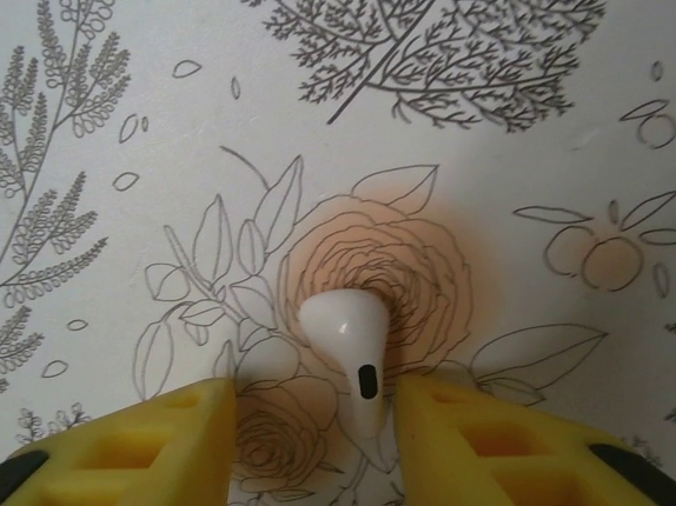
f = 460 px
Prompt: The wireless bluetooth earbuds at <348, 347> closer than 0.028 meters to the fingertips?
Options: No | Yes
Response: Yes

